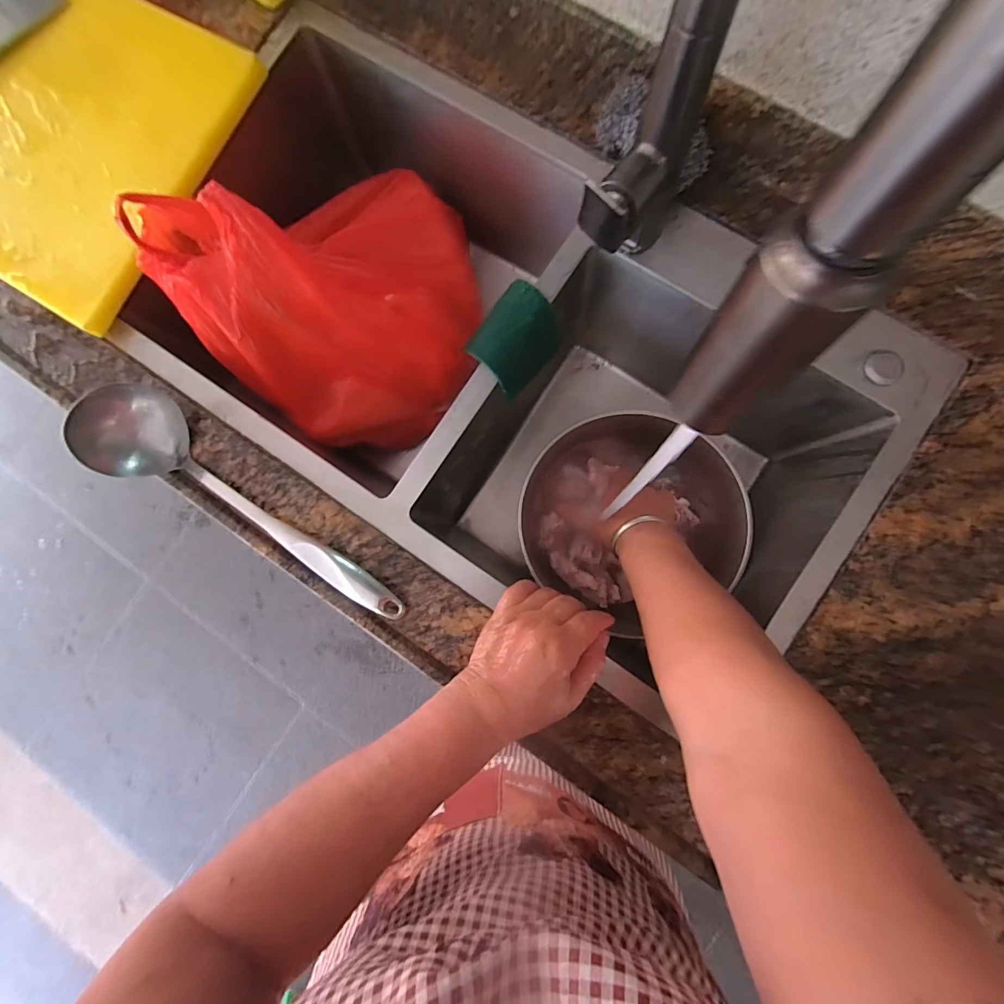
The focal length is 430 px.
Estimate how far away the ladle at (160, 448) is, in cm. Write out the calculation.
Edges: (62, 435), (406, 610)
True span: about 37.1 cm
Apparent span = sqrt((406 - 62)^2 + (610 - 435)^2) = 386 px
Distance from the camera = focal length * true span / apparent span = 430 * 37.1 / 386 = 41.3 cm
